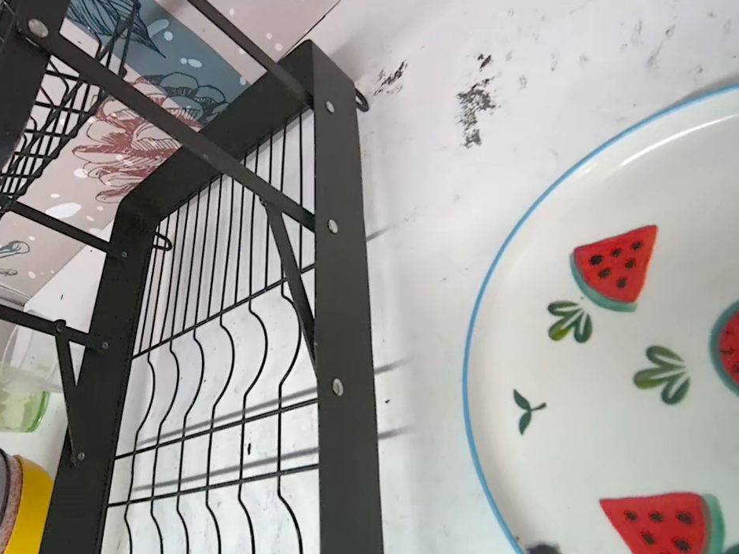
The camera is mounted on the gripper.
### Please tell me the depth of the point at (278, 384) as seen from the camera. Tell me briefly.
Measured from the camera, the point at (278, 384) is 352 mm away.

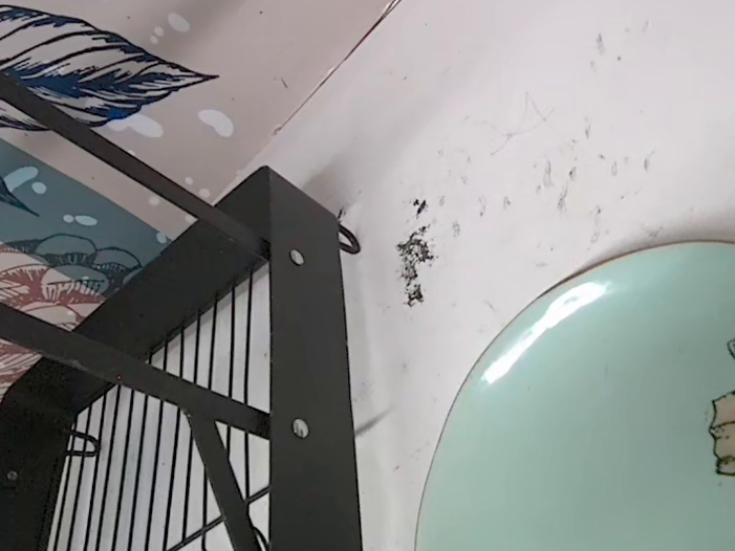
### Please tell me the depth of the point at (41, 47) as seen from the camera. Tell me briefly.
Measured from the camera, the point at (41, 47) is 574 mm away.

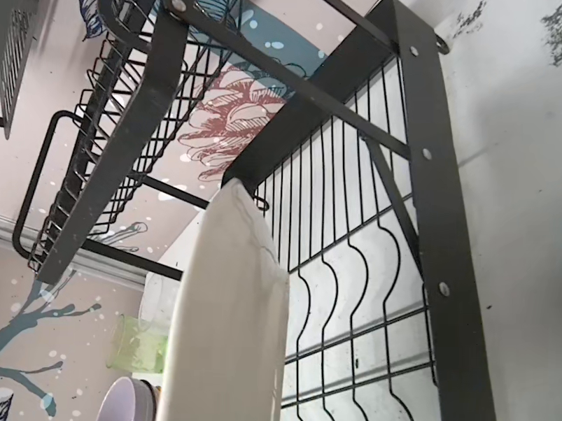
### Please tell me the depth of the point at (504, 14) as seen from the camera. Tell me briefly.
Measured from the camera, the point at (504, 14) is 404 mm away.

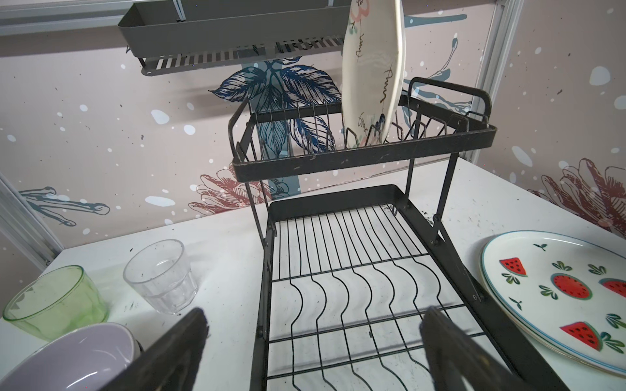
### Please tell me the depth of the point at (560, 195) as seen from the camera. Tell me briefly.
Measured from the camera, the point at (560, 195) is 526 mm away.

